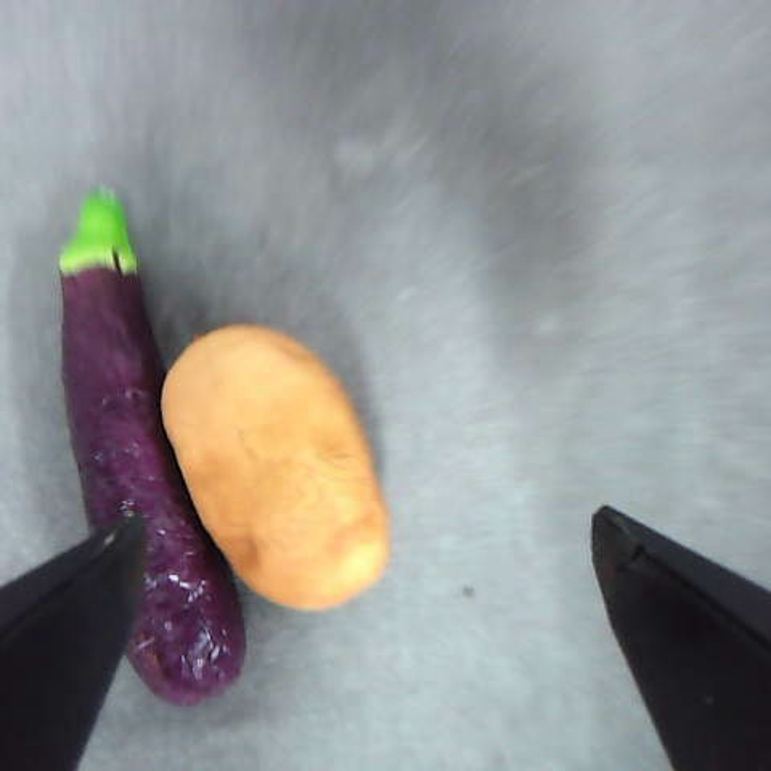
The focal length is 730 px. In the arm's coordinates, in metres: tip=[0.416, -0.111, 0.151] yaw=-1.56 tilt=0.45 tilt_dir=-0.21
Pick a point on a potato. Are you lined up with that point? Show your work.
Potato: at (265, 432)
Where the gripper would land: (341, 497)
Offset right in the image ~ -0.023 m
Offset up in the image ~ 0.019 m
Image right, in the arm's axes = (cos(yaw), sin(yaw)) = (cos(-1.56), sin(-1.56)) = (0.011, -1.000)
Image up, in the arm's axes = (-sin(yaw), cos(yaw)) = (1.000, 0.011)
Move = offset right * image right + offset up * image up = -0.023 * (0.011, -1.000) + 0.019 * (1.000, 0.011) = (0.019, 0.023) m
Goal = tip + move = (0.416, -0.111) + (0.019, 0.023) = (0.435, -0.088) m
Distance to move = sqrt(0.019**2 + 0.023**2) = 0.030 m
Lined up (within 0.02 m)? 0.030 >= 0.02, so no
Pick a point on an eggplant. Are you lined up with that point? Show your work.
Eggplant: at (187, 646)
Where the gripper would land: (341, 497)
Offset right in the image ~ -0.048 m
Offset up in the image ~ -0.046 m
Image right, in the arm's axes = (cos(yaw), sin(yaw)) = (cos(-1.56), sin(-1.56)) = (0.011, -1.000)
Image up, in the arm's axes = (-sin(yaw), cos(yaw)) = (1.000, 0.011)
Move = offset right * image right + offset up * image up = -0.048 * (0.011, -1.000) + (-0.046) * (1.000, 0.011) = (-0.047, 0.047) m
Goal = tip + move = (0.416, -0.111) + (-0.047, 0.047) = (0.369, -0.064) m
Distance to move = sqrt((-0.047)**2 + 0.047**2) = 0.066 m
Lined up (within 0.02 m)? 0.066 >= 0.02, so no
